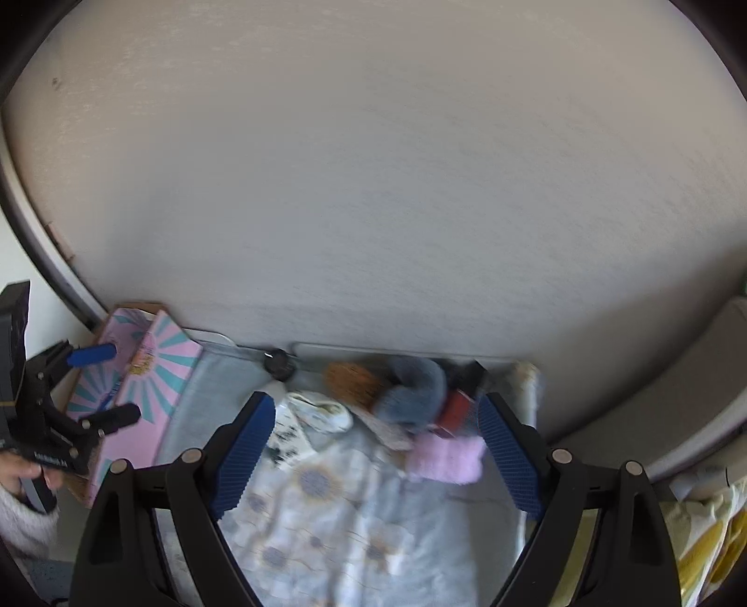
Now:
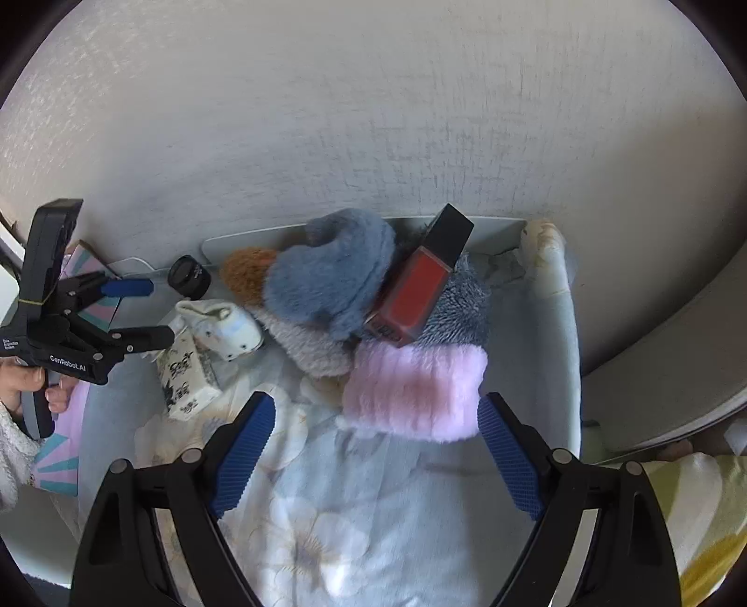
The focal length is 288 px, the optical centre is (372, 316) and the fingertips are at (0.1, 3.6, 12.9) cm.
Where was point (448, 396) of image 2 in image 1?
[464, 460]
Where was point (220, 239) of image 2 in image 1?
[313, 347]
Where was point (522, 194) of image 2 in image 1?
[518, 348]
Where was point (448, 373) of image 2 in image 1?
[465, 449]
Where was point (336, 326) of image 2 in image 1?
[413, 427]
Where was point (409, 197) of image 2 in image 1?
[450, 346]
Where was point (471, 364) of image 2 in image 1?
[477, 446]
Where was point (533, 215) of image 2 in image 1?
[522, 359]
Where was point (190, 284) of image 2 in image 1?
[284, 373]
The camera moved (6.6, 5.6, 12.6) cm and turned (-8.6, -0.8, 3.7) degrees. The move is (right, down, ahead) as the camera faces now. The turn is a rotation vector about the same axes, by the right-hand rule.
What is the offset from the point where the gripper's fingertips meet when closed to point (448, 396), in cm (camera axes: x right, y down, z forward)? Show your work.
In image 1: (464, 460)
Lens distortion: too large to triangulate
Estimated depth ≈ 13.9 cm
Right of the camera ≈ 3.9 cm
Down from the camera ≈ 4.1 cm
From the fingertips = (right, down, depth) - fingertips = (3.9, 4.1, 13.9) - (0.1, 3.6, 12.9) = (3.8, 0.5, 1.0) cm
Between the fingers? maybe
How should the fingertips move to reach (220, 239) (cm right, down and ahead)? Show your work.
In image 1: (313, 347)
Lens distortion: too large to triangulate
Estimated depth ≈ 20.9 cm
Right of the camera ≈ -12.6 cm
Down from the camera ≈ -6.4 cm
From the fingertips = (right, down, depth) - fingertips = (-12.6, -6.4, 20.9) - (0.1, 3.6, 12.9) = (-12.7, -10.0, 8.0) cm
Between the fingers? no
